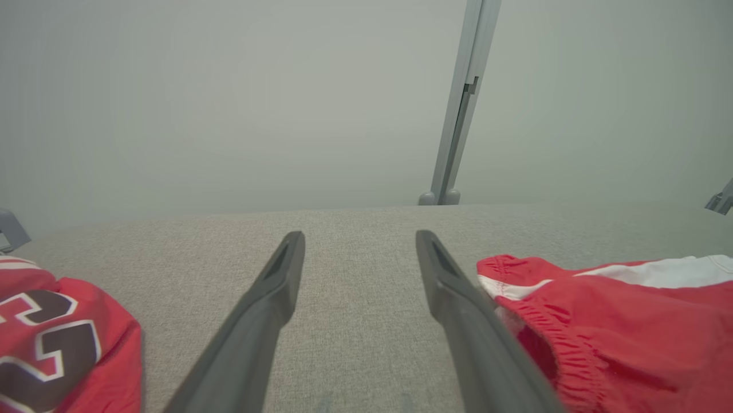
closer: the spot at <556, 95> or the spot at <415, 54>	the spot at <415, 54>
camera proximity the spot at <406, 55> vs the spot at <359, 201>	the spot at <406, 55>
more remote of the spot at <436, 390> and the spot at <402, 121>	the spot at <402, 121>
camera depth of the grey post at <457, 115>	62 centimeters
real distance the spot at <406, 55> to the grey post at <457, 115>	18 centimeters
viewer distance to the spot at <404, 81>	56 centimeters
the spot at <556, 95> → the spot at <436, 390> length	71 centimeters
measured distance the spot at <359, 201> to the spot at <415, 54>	33 centimeters
